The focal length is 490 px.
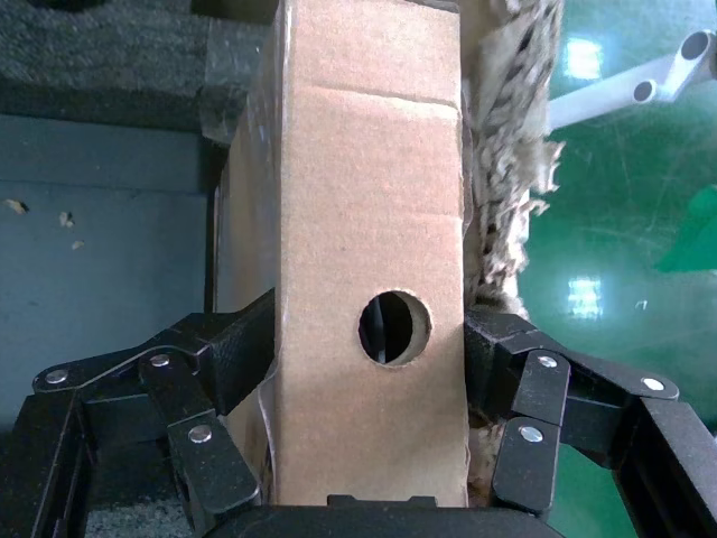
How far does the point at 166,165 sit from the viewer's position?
311 millimetres

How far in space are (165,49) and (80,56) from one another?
4.2 cm

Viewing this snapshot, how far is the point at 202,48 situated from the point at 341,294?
0.609 ft

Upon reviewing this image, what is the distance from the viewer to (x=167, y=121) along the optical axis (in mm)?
287

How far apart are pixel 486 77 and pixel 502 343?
0.09 metres

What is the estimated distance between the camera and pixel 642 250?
1.34 m

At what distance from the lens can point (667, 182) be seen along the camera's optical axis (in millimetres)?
1361

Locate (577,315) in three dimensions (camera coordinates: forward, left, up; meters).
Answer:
(1.282, -0.558, -0.120)

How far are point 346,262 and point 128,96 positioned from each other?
194mm

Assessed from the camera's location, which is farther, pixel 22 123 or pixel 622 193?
pixel 622 193

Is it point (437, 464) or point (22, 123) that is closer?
point (437, 464)

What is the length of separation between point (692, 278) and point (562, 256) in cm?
47.9

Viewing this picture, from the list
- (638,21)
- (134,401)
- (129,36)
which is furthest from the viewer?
(638,21)

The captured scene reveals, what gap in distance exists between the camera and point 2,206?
0.968ft

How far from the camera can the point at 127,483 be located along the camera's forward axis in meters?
0.25

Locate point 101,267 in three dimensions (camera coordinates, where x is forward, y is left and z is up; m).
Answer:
(0.317, 0.173, 0.001)

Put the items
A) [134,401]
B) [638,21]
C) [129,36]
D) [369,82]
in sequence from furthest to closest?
1. [638,21]
2. [129,36]
3. [369,82]
4. [134,401]

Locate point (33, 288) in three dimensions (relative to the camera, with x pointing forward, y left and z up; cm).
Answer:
(30.3, 21.2, -1.3)

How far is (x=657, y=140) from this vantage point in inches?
52.44

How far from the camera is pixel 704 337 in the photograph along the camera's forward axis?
1.47 m

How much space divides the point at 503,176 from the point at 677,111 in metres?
1.50

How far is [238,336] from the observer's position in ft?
0.39

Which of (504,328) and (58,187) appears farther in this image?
(58,187)
